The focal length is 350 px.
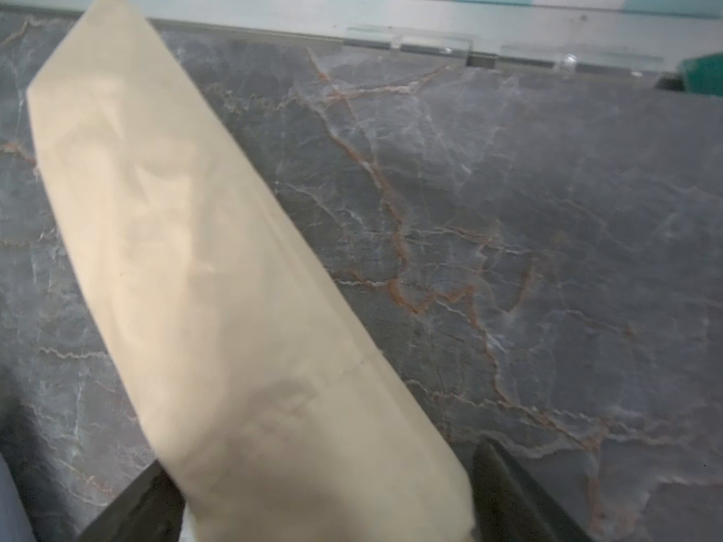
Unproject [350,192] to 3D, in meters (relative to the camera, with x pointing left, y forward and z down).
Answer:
(0.005, 0.128, -0.026)

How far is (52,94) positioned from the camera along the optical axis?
93 mm

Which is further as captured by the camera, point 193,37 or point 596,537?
point 193,37

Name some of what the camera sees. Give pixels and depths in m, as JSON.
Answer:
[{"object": "cream sleeve", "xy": [208, 277], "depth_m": 0.078}]

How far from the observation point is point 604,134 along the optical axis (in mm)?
120

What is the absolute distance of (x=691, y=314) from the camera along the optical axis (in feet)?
0.35

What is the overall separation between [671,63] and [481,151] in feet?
0.21

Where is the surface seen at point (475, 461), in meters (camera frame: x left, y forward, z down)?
(-0.031, 0.102, 0.050)

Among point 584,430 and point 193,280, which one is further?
point 584,430

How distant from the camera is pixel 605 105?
0.400 ft

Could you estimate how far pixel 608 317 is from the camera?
0.360 feet

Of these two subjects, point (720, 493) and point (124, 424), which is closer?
point (720, 493)

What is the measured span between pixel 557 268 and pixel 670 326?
31mm

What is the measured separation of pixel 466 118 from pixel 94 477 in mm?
183

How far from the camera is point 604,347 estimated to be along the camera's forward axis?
4.27 inches

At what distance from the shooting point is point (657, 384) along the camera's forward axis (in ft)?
0.34

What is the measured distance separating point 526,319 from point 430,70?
0.09m

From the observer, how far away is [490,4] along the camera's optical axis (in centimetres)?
16.5
